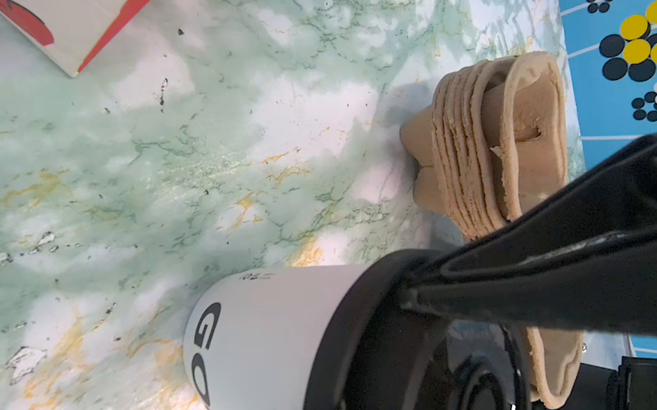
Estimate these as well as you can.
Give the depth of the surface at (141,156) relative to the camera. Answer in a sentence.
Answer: Along the camera's viewing axis, the surface at (141,156) is 17.1 centimeters out.
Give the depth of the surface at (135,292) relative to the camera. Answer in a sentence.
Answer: Along the camera's viewing axis, the surface at (135,292) is 16.7 centimeters out.
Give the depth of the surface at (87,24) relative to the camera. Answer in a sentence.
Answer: Along the camera's viewing axis, the surface at (87,24) is 11.9 centimeters out.
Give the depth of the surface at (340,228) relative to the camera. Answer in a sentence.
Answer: Along the camera's viewing axis, the surface at (340,228) is 25.2 centimeters out.
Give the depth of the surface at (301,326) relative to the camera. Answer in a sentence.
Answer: Along the camera's viewing axis, the surface at (301,326) is 11.4 centimeters out.
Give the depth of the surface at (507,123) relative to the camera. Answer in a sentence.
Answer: Along the camera's viewing axis, the surface at (507,123) is 21.9 centimeters out.
